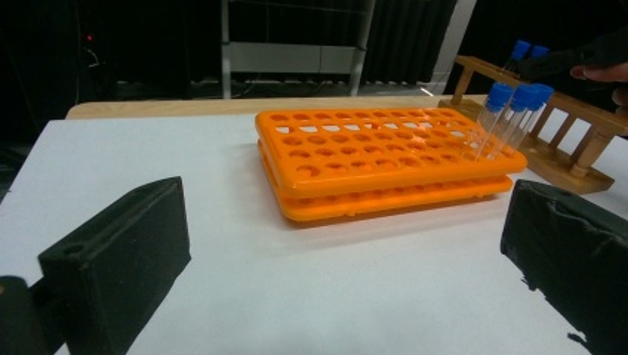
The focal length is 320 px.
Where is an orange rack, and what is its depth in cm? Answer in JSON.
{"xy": [354, 160], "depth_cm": 26.4}
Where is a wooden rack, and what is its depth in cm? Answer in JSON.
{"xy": [566, 169], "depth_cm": 37.6}
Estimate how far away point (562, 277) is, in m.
0.072
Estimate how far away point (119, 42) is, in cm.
170.4
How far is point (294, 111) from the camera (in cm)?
32.6
